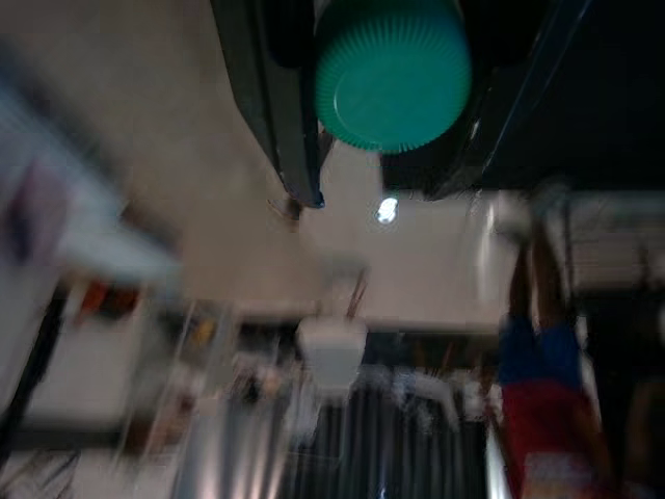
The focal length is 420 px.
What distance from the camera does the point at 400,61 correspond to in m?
0.067

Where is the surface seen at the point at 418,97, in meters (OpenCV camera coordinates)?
(0.014, -0.025, 0.071)

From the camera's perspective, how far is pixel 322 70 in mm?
67

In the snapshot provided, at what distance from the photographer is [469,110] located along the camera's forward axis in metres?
0.077

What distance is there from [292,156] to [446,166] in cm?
2.7

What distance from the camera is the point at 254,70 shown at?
64 millimetres

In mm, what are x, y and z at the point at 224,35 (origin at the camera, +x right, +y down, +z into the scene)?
(-15, -29, 58)

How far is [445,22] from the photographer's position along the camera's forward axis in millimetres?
59

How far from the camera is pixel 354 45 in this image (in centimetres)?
6.4

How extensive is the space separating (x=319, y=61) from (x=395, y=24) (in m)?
0.013

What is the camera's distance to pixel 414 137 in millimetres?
71

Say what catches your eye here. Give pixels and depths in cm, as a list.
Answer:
- teal cap [394,72]: 6.8 cm

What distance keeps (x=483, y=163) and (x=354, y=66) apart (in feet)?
0.087

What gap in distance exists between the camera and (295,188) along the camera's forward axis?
0.262 ft
